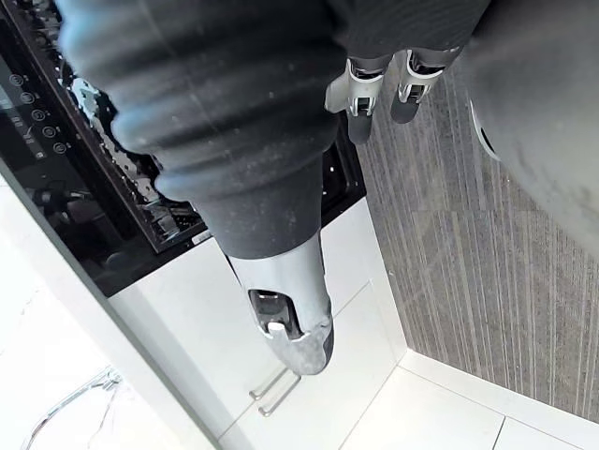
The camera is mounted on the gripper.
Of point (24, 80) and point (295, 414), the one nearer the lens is point (24, 80).
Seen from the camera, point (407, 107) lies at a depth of 17.6 centimeters.
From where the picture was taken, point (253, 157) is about 5.1 centimeters away.
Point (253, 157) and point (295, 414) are 83.4 centimeters apart.
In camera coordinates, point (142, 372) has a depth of 47.5 centimeters.
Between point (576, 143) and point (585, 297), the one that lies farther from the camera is point (585, 297).
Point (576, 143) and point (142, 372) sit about 57.8 centimeters from each other.
